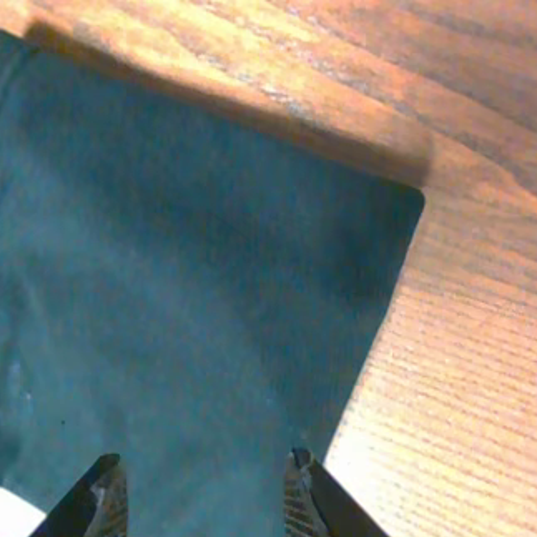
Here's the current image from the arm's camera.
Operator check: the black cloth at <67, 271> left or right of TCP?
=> left
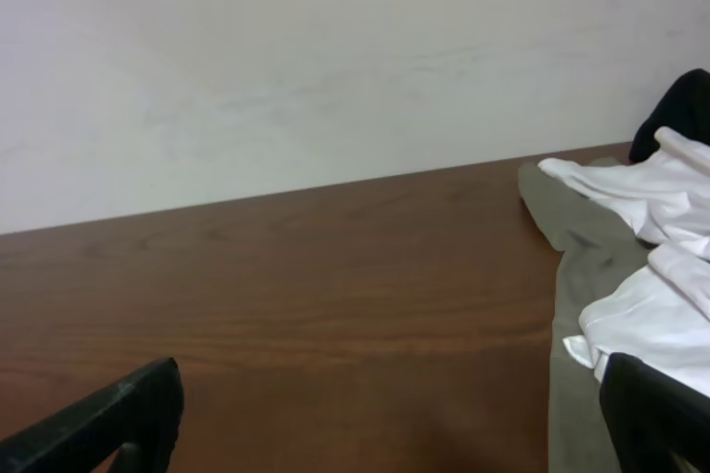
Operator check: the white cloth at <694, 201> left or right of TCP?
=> right
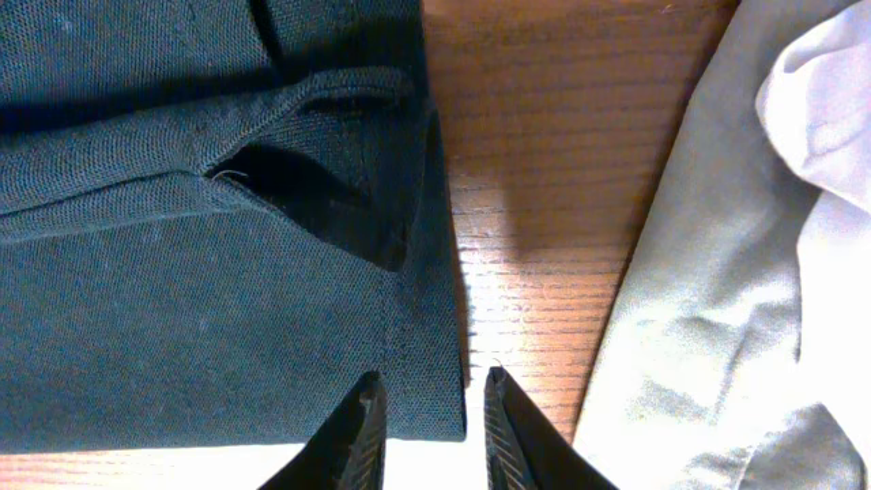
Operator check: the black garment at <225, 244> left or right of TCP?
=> left
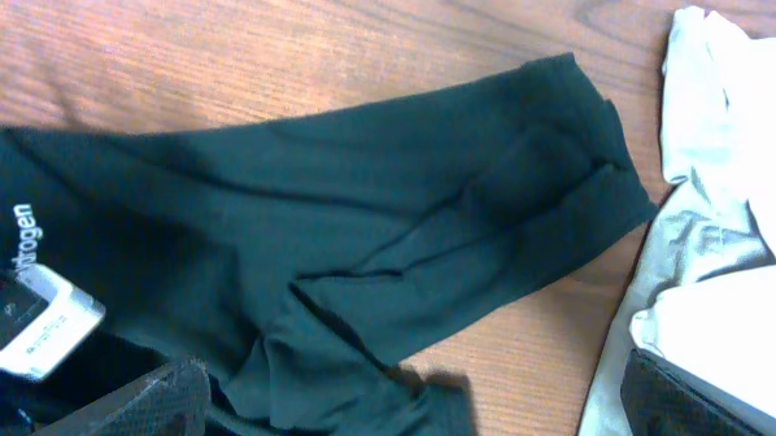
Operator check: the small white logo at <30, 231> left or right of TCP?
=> left
